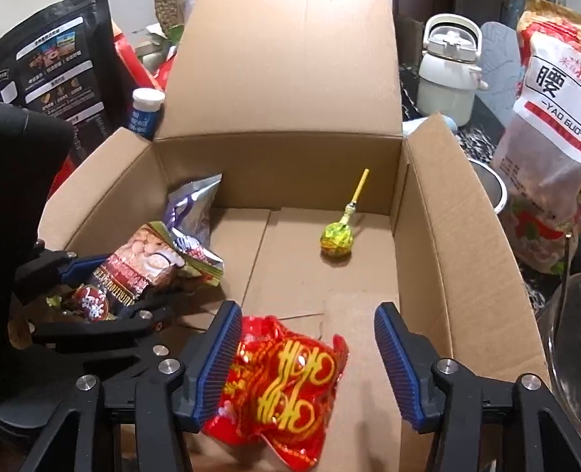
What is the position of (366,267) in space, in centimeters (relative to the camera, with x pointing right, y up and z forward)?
(6.2, -2.6, 24.1)

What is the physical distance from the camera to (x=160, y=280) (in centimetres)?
15.4

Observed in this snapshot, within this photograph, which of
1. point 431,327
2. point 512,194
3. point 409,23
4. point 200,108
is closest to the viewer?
point 431,327

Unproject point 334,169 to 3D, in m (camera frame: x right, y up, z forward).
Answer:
(0.038, 0.058, 0.255)

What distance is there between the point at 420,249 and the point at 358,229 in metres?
0.103

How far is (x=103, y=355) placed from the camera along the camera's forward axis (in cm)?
9.1

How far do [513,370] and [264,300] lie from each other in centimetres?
18.3

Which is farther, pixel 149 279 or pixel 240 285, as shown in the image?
pixel 240 285

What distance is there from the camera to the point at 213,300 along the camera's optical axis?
0.753 feet

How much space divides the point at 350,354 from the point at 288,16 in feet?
1.022

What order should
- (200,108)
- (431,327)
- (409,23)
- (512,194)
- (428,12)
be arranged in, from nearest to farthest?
(431,327)
(512,194)
(200,108)
(409,23)
(428,12)

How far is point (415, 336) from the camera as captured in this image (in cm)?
9.1

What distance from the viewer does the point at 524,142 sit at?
18.5cm

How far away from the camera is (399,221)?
241 mm

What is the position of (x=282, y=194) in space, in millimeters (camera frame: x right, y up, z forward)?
(-8, 40, 284)

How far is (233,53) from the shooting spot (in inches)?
9.84

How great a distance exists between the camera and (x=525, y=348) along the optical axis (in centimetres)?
6.8

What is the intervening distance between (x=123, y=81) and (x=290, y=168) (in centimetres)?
20.3

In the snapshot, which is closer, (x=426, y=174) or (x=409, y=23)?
(x=426, y=174)

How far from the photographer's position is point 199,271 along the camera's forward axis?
0.562 ft

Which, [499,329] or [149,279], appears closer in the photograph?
[499,329]

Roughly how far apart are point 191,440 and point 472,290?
0.608 ft

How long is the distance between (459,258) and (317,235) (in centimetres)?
15.9
